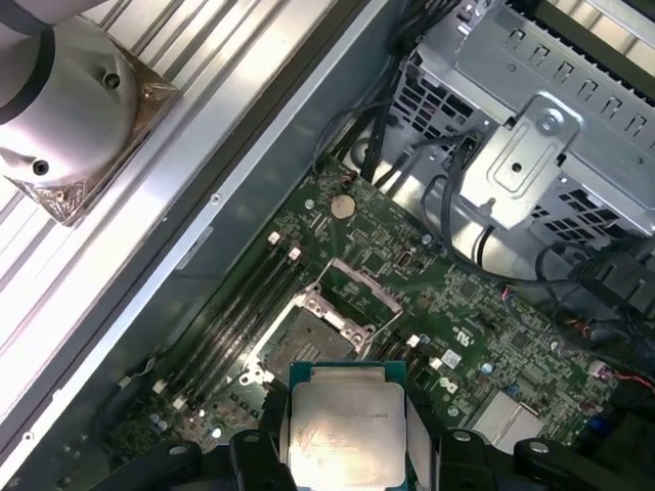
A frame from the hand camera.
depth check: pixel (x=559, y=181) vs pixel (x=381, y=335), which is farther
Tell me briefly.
The more distant is pixel (x=381, y=335).
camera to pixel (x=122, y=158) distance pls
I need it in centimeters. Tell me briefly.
Somewhere near 36.0 cm.
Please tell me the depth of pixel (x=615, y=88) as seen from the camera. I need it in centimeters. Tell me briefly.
Depth: 25.7 cm.
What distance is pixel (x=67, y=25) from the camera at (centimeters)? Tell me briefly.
Estimated at 30.0 cm.
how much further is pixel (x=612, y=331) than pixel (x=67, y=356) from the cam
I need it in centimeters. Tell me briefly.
It's 13.1 cm farther away.
